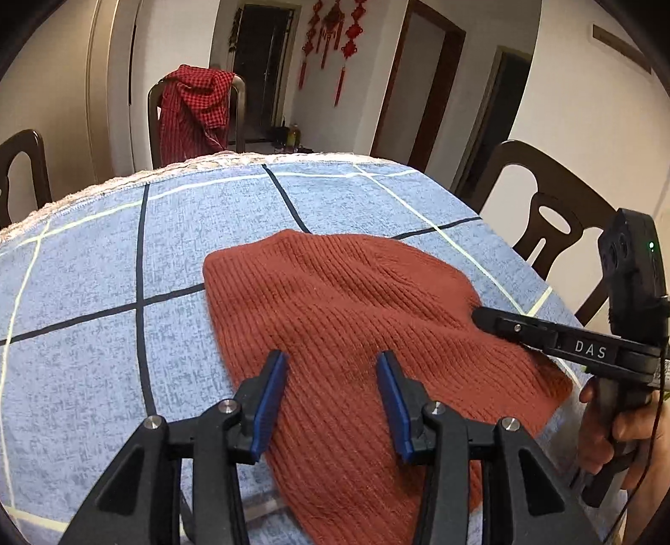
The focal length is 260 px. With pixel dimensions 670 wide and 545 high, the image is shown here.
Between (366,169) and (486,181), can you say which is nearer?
(366,169)

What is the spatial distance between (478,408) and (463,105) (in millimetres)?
2968

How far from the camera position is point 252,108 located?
3199 millimetres

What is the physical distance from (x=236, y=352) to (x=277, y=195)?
210 mm

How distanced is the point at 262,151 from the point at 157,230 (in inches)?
112.70

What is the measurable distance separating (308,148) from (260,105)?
1.321m

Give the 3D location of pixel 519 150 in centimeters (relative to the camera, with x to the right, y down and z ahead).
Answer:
(39.6, -27.2, 41.6)

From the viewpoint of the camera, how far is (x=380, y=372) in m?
0.108

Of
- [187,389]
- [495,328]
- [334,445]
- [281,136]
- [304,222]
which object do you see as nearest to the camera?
[334,445]

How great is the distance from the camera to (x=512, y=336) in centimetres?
14.8

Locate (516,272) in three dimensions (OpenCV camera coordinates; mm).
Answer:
(237, -4, 282)

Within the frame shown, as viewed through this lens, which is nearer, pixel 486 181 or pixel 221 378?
pixel 221 378

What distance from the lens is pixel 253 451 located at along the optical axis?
0.060 m

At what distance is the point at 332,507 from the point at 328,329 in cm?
8.6

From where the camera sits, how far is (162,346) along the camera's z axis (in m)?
0.136

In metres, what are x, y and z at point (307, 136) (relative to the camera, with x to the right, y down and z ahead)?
(-0.305, -1.567, 2.711)

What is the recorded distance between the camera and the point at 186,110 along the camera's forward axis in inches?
27.25

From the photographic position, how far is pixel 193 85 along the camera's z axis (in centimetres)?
64.7

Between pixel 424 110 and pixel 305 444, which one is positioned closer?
pixel 305 444

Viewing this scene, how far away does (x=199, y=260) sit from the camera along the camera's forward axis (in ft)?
0.652

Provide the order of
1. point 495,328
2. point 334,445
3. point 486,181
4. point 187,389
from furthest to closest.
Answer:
point 486,181 > point 495,328 > point 187,389 > point 334,445

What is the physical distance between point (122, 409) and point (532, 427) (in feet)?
0.797

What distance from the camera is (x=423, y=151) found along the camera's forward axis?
262.7 centimetres
